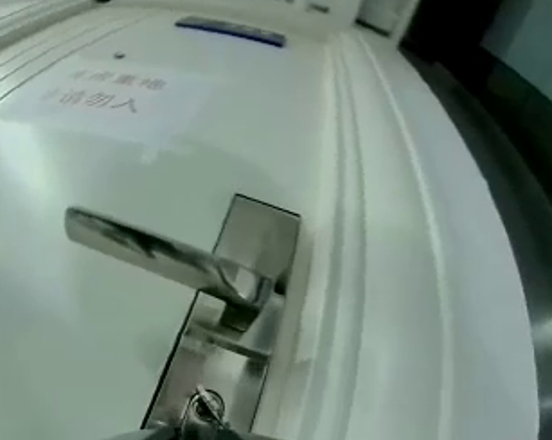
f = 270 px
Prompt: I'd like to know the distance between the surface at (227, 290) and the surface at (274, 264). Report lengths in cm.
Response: about 9.2 cm

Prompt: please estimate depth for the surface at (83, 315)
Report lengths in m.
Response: about 0.156 m

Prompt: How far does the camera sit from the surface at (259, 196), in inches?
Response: about 11.4 in

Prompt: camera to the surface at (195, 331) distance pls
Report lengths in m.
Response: about 0.168 m

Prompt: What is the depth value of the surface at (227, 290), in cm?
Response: about 14.3 cm

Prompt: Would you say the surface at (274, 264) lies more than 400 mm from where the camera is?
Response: no

